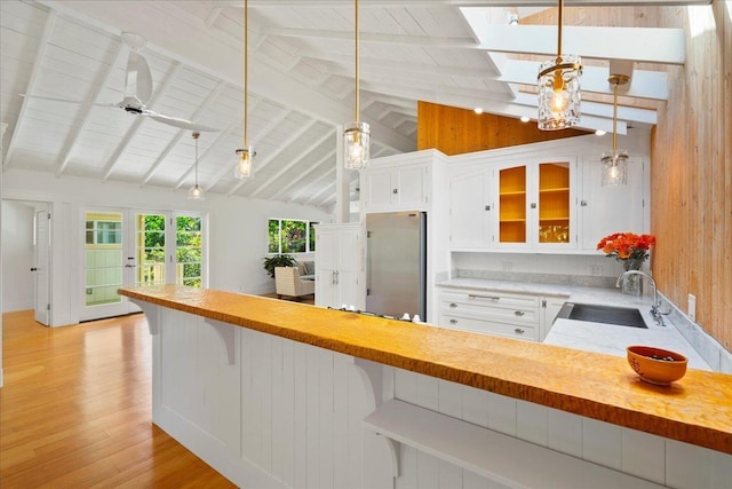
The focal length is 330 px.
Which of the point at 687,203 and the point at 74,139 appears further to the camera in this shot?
the point at 74,139

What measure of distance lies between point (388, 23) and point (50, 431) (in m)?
3.82

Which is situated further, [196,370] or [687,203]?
[196,370]

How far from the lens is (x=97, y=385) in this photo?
316 centimetres

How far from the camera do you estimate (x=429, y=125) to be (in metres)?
4.43

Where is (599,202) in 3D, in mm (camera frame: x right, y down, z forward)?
(2241, -405, 3201)

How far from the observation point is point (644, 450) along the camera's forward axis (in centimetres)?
83

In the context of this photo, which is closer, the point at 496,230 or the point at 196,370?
the point at 196,370

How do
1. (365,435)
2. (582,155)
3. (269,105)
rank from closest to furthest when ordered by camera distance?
(365,435), (582,155), (269,105)

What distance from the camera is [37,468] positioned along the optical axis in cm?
200

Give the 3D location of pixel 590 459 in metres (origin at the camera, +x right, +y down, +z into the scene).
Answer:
(0.60, 0.57, 0.89)

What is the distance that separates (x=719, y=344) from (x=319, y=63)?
4391mm

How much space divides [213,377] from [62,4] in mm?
2900

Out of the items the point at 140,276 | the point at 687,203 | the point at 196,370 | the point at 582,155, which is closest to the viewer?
the point at 687,203

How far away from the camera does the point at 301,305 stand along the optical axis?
1.67 meters

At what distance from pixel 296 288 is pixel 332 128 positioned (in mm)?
3503

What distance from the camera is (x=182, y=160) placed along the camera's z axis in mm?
5707

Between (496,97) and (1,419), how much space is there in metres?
4.90

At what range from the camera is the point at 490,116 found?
401 cm

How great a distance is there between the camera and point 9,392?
3.00 metres

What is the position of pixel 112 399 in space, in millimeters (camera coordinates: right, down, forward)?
(-2186, 1332, 2883)

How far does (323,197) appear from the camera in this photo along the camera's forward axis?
373 inches

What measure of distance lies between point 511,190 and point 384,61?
1946 mm
